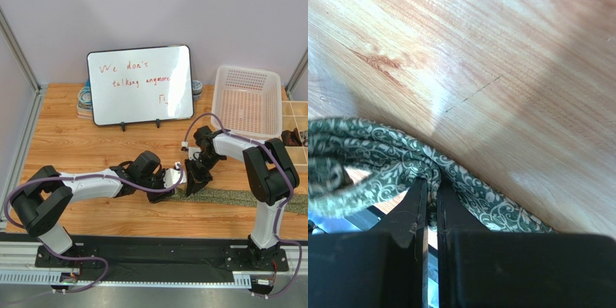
Is point (x=316, y=77) farther from the camera than point (x=423, y=55), or is it the other way around? Tell me briefly. Answer: Point (x=316, y=77).
What's the camera's distance to the roll at (x=431, y=186)? In inches, please. Tell me briefly. Answer: Close to 5.1 in.
Of point (x=384, y=61) and point (x=342, y=205), which lies nearer to the camera? Tell me briefly. Answer: Point (x=384, y=61), I think.
Which is closer to where the photo was taken from, point (x=523, y=59) or point (x=494, y=164)? Tell me briefly. Answer: Point (x=523, y=59) sits closer.
From this vantage point, how far off is point (x=536, y=60)? In inches, please. Tell me briefly. Answer: Close to 2.9 in.
Between point (x=342, y=205) and the roll at (x=431, y=186), what's the distance? In inches, please. Tell me briefly. Answer: It's about 1.7 in.
